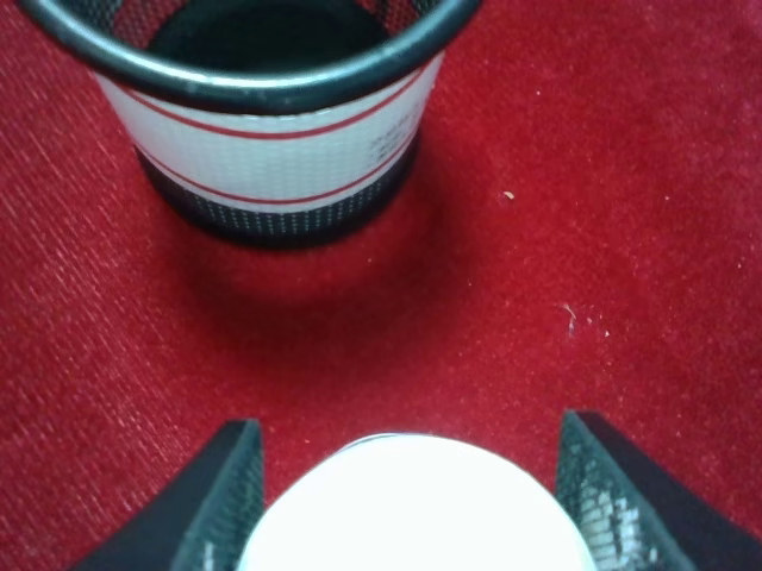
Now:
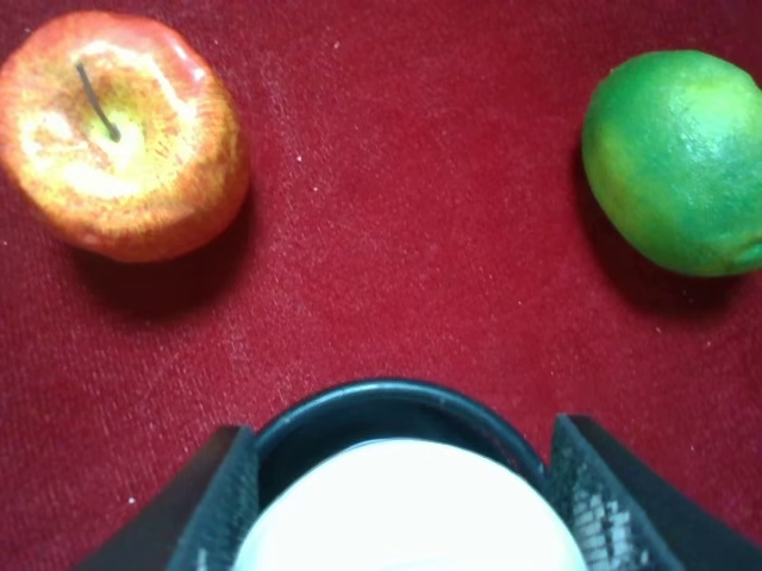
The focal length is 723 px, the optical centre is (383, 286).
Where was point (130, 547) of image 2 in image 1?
on the gripper
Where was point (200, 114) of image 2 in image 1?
out of view
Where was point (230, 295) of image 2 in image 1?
out of view
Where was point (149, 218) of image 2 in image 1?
out of view
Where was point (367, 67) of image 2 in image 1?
out of view
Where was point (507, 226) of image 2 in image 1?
out of view
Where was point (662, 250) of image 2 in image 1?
out of view
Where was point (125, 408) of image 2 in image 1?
out of view
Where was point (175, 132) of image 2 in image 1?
out of view
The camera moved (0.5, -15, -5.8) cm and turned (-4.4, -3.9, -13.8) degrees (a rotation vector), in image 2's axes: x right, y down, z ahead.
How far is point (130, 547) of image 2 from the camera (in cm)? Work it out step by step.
Same point in image 1: it moves with the camera, so can't triangulate
Depth ≈ 7.7 cm
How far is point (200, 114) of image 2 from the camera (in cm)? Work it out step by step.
Same point in image 1: out of view, so can't triangulate
Depth ≈ 21.4 cm
